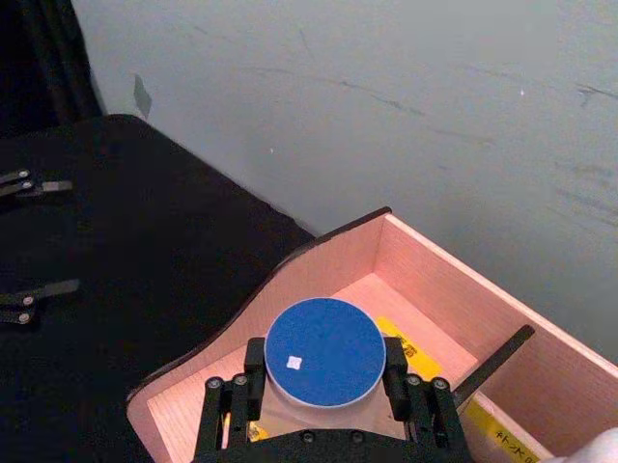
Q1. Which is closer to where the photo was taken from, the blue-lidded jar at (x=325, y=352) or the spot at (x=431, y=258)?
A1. the blue-lidded jar at (x=325, y=352)

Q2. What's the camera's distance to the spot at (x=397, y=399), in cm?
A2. about 13.4cm

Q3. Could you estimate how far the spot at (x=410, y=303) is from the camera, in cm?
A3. about 26.3cm

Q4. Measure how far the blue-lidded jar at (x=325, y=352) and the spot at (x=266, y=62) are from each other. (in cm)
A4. about 32.4cm

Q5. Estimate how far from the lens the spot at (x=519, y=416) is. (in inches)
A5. about 8.7in

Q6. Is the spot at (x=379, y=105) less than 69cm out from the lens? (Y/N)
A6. Y

